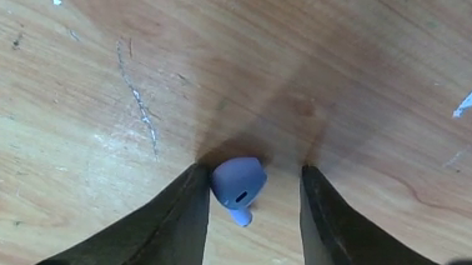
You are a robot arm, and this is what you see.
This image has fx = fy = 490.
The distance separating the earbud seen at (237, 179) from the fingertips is 0.4 in.
